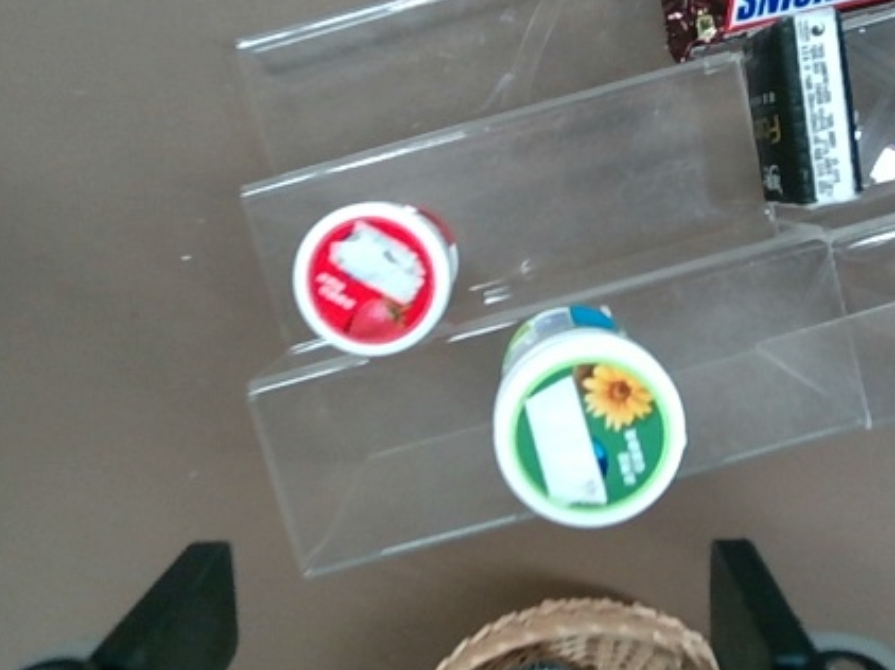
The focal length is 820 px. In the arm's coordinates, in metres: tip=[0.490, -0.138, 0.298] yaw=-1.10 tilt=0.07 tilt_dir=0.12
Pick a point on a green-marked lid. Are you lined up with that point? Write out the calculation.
Green-marked lid: pixel (586, 414)
Going straight down, the gripper lands at: (488, 439)
Offset right in the picture ≈ 0.028 m
Offset up in the picture ≈ 0.006 m
Picture right, in the arm's axes = (cos(yaw), sin(yaw)) = (cos(-1.10), sin(-1.10)) = (0.454, -0.891)
Picture up, in the arm's axes = (-sin(yaw), cos(yaw)) = (0.891, 0.454)
Move = offset right × picture right + offset up × picture up = 0.028 × (0.454, -0.891) + 0.006 × (0.891, 0.454) = (0.018, -0.022) m
New position = tip + move = (0.490, -0.138) + (0.018, -0.022) = (0.508, -0.160) m
Length of the move = √(0.018² + (-0.022)²) = 0.028 m
Lined up (within 0.02 m)? 0.028 ≥ 0.02, so no
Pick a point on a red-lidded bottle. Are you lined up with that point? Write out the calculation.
Red-lidded bottle: pixel (374, 278)
Going straight down, the gripper lands at: (488, 439)
Offset right in the picture ≈ -0.040 m
Offset up in the picture ≈ 0.042 m
Picture right, in the arm's axes = (cos(yaw), sin(yaw)) = (cos(-1.10), sin(-1.10)) = (0.454, -0.891)
Picture up, in the arm's axes = (-sin(yaw), cos(yaw)) = (0.891, 0.454)
Move = offset right × picture right + offset up × picture up = -0.040 × (0.454, -0.891) + 0.042 × (0.891, 0.454) = (0.019, 0.055) m
New position = tip + move = (0.490, -0.138) + (0.019, 0.055) = (0.509, -0.083) m
Length of the move = √(0.019² + 0.055²) = 0.058 m
Lined up (within 0.02 m)? 0.058 ≥ 0.02, so no
